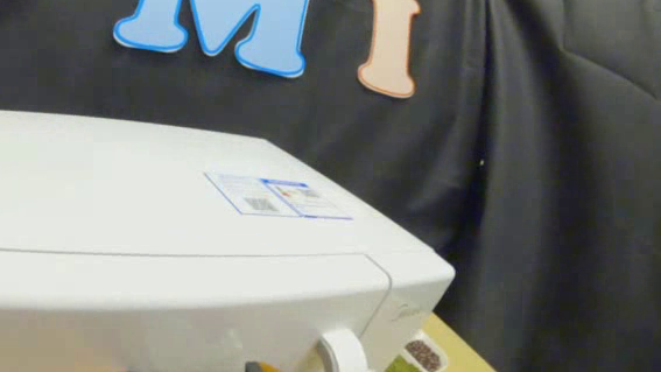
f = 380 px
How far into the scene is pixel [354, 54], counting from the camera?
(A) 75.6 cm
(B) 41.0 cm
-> (A) 75.6 cm
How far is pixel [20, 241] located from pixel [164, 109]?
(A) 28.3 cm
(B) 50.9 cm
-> (B) 50.9 cm
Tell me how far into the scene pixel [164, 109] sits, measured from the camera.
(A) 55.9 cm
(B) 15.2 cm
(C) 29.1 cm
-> (A) 55.9 cm
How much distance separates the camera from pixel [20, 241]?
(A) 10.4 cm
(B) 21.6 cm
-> (A) 10.4 cm
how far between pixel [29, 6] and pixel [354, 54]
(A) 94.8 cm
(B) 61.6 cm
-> (B) 61.6 cm
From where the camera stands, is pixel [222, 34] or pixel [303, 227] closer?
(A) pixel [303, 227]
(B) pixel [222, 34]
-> (A) pixel [303, 227]
